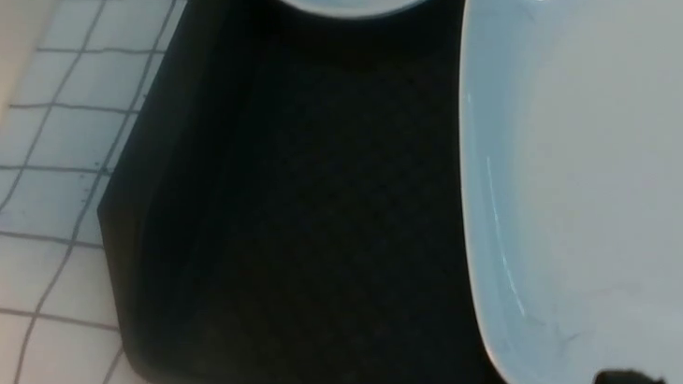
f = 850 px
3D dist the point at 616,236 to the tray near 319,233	132 mm
